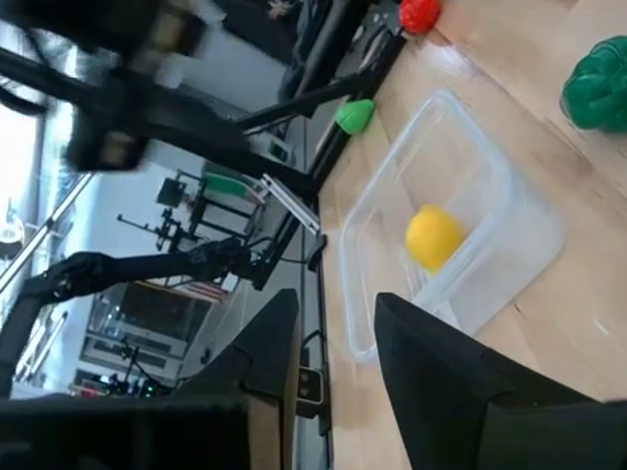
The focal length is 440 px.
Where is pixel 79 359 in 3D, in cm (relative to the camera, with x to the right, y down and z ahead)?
(-217.0, 115.6, 388.0)

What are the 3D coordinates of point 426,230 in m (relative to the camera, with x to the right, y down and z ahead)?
(0.083, -0.003, 0.327)

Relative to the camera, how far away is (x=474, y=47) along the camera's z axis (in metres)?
0.46

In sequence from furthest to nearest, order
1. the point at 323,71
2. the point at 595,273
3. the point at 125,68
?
the point at 323,71
the point at 595,273
the point at 125,68

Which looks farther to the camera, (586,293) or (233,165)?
(233,165)

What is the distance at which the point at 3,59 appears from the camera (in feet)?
2.08

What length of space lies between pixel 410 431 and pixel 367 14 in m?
1.01

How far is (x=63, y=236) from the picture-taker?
4.21 meters

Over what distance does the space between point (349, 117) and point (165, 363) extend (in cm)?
404.5

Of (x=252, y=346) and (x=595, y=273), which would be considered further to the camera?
(x=595, y=273)

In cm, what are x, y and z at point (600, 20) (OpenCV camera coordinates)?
(19.8, -14.8, 31.0)

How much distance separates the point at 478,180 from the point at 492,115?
0.06 meters

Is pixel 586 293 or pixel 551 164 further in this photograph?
pixel 551 164

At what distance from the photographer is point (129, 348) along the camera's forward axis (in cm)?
405.2

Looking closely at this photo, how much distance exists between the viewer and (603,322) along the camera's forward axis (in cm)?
23.1

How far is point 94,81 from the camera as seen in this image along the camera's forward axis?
0.22m

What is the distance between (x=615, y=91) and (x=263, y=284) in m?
0.79

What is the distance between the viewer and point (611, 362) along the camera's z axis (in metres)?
0.22

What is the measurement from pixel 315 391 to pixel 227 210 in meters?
4.50

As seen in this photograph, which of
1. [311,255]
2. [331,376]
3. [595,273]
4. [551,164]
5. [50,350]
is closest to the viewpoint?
[595,273]

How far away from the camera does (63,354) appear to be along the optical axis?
380.8 cm

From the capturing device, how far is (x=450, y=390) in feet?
0.23

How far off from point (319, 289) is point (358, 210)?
0.24 m
